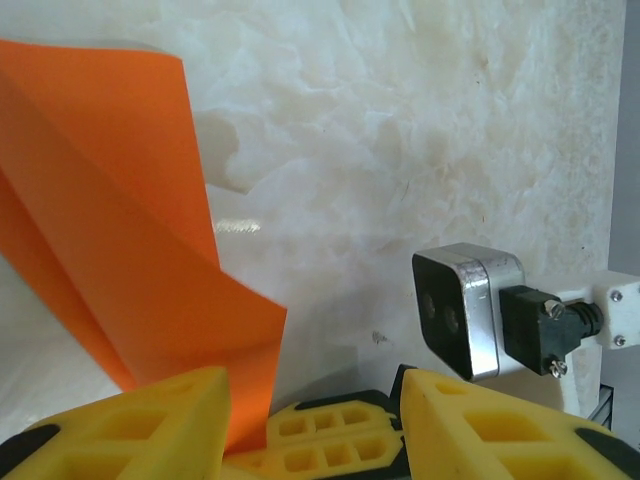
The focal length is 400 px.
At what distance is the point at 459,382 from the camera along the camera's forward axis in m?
0.081

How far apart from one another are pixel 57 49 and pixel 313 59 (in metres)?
0.092

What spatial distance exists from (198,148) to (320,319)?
0.088 meters

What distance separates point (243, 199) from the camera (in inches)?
5.63

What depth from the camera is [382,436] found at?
4.90 inches

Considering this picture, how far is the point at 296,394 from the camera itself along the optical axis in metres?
0.167

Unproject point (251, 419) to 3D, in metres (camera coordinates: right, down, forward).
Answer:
(-0.019, 0.053, 0.117)

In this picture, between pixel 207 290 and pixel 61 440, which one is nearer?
pixel 61 440

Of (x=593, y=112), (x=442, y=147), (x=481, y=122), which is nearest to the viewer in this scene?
(x=442, y=147)

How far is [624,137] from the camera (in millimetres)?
516

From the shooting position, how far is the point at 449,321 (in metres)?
0.133

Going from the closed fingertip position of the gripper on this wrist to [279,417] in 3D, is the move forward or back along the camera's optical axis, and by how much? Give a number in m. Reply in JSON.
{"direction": "forward", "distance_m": 0.051}

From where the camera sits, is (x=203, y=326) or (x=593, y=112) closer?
(x=203, y=326)

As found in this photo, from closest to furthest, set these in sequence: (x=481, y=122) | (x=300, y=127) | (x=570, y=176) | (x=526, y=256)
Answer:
(x=300, y=127) → (x=481, y=122) → (x=526, y=256) → (x=570, y=176)

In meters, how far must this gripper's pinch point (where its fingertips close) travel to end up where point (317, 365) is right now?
0.082

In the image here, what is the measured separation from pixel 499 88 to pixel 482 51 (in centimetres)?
3.3

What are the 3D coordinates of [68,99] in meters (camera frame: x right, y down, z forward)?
(-0.064, -0.038, 0.102)

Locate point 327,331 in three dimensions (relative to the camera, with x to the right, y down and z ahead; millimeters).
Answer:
(6, 39, 176)

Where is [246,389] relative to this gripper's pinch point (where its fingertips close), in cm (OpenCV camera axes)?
(-1.9, 0.6, 1.3)

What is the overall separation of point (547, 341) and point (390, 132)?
122mm

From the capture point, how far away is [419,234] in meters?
0.219

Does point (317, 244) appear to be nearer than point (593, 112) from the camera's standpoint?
Yes

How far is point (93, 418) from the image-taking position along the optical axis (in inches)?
2.61

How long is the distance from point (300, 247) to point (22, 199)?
95mm

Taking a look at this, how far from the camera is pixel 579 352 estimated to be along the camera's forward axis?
454 millimetres

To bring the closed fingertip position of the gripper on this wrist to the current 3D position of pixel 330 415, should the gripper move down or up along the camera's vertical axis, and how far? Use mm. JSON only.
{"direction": "down", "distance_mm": 27}

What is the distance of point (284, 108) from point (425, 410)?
0.119m
